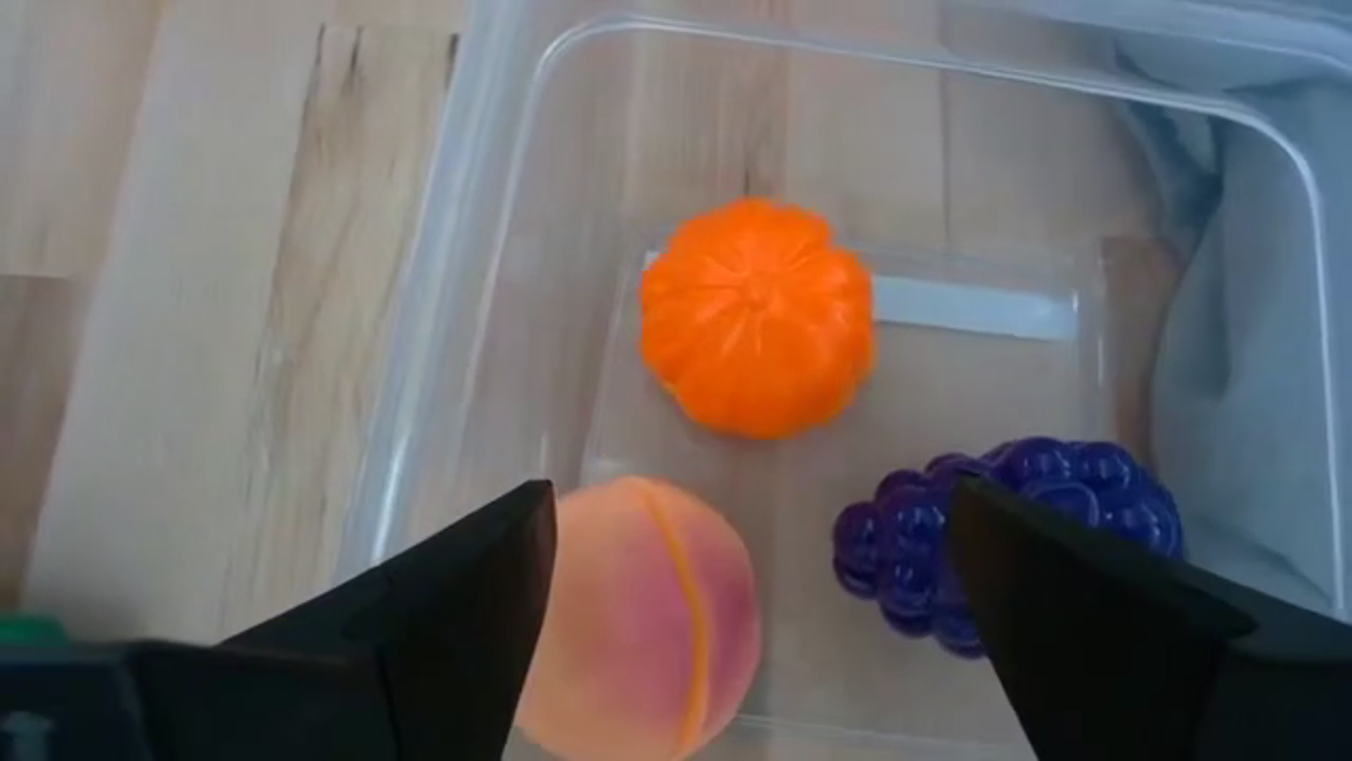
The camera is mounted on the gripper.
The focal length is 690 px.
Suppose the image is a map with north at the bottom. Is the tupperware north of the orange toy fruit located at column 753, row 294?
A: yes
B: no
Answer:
B
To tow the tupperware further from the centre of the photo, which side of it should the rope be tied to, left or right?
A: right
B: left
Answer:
A
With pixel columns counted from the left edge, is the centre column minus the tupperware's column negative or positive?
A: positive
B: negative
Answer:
B
